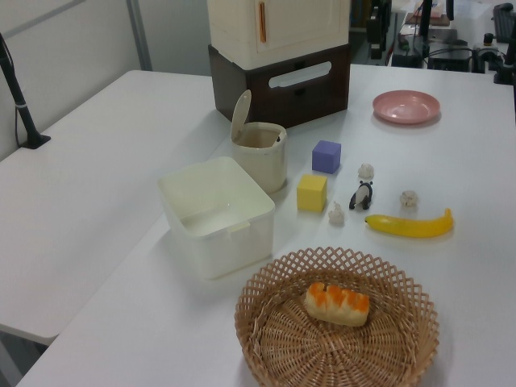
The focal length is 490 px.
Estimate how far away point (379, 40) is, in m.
0.992
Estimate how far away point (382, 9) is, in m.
0.976
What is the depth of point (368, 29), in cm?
97.7
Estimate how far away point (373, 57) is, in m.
1.039
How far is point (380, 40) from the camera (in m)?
0.992
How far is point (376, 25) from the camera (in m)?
0.964
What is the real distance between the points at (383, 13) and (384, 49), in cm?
10.1
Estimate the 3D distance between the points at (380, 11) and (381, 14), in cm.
1.0
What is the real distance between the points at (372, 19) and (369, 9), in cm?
5.0
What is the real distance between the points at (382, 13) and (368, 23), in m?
0.043
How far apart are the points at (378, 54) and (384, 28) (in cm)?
5.4
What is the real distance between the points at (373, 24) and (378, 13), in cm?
2.7
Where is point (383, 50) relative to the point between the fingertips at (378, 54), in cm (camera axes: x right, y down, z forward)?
1.3, -1.2, 1.2
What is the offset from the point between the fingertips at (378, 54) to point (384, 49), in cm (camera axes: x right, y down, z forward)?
1.5, -1.3, 1.0
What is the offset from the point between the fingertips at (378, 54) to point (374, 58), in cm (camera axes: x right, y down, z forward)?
-1.3, 1.4, -1.8
